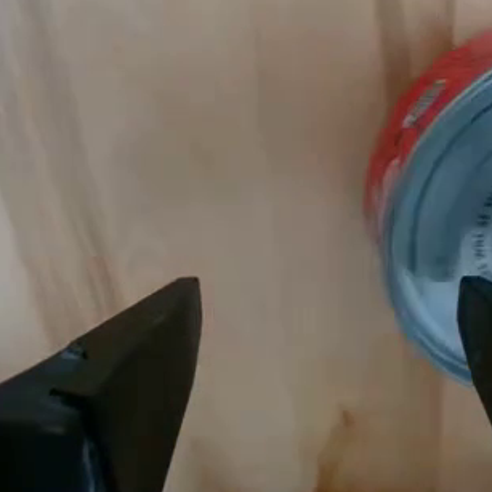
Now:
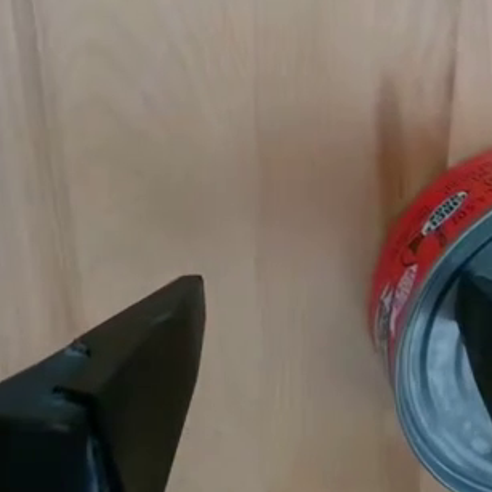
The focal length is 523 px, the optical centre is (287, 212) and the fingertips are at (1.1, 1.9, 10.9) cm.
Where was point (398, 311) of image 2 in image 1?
[383, 209]
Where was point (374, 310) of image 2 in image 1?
[370, 207]
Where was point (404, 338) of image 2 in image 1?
[391, 236]
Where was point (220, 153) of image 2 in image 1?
[222, 70]
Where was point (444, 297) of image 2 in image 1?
[427, 189]
